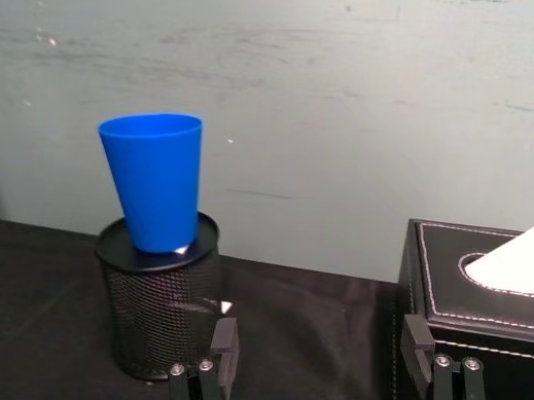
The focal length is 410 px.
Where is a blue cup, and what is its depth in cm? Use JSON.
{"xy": [154, 181], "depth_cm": 24.0}
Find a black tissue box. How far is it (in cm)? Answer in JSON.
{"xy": [518, 301], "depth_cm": 24.0}
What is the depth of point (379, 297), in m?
0.39
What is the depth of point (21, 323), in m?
0.34
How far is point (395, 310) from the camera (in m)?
0.36
